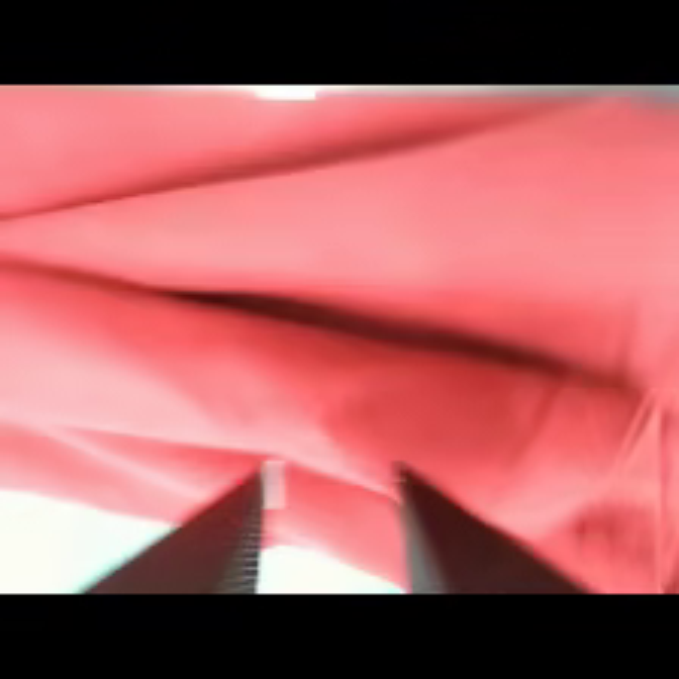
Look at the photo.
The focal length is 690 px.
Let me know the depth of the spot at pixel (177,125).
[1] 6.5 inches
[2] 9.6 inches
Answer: 1
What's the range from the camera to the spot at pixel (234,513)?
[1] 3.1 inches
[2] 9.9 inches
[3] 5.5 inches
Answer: 3
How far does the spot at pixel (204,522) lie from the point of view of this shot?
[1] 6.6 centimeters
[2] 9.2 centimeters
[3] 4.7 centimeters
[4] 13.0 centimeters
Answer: 4
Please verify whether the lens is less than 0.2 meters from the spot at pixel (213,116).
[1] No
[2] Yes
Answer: 2
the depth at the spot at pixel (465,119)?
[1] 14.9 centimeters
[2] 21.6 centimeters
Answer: 1
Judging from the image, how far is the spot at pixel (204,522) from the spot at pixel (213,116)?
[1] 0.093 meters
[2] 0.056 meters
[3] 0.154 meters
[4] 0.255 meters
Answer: 1
